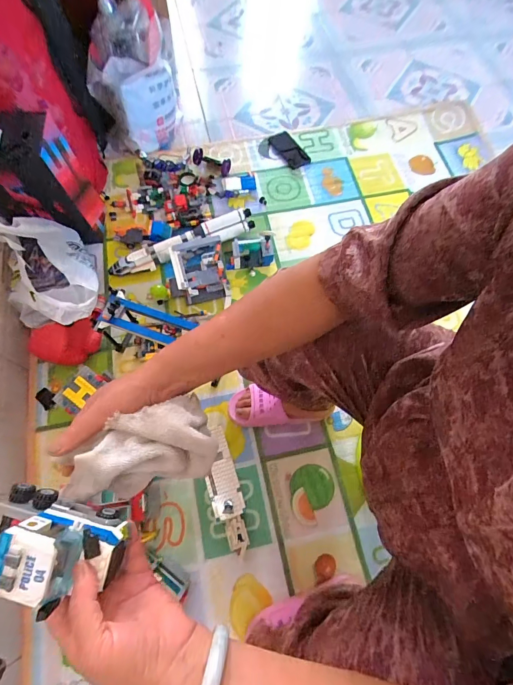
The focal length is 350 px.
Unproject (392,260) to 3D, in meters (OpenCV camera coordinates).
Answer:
(0.116, -0.070, 0.297)

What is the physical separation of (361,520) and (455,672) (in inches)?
17.38

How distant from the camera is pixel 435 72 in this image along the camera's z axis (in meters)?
1.210

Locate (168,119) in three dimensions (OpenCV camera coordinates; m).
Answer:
(-0.308, -0.781, 1.216)

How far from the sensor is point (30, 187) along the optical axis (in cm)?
82.1

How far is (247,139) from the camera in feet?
3.895

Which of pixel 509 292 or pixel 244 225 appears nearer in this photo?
pixel 509 292

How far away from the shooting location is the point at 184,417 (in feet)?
1.171

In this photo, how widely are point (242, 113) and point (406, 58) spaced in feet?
2.005

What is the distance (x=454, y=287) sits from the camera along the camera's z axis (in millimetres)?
286

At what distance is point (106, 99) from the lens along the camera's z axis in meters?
1.104

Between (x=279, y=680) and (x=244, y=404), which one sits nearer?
(x=279, y=680)

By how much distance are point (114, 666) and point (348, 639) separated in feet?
0.773

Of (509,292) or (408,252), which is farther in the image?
(408,252)

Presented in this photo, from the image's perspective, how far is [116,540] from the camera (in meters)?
0.291

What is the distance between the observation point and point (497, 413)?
0.813 ft

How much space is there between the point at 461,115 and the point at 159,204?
1020 millimetres

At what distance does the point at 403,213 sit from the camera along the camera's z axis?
0.962 ft

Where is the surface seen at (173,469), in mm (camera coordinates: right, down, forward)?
(-84, 128, 349)

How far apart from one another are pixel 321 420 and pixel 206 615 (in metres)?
0.460

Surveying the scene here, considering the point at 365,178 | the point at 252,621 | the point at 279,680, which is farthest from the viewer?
the point at 365,178

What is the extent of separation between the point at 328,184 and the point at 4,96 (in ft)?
2.840

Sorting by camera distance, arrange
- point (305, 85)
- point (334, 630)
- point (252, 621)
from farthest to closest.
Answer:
point (305, 85) > point (252, 621) > point (334, 630)
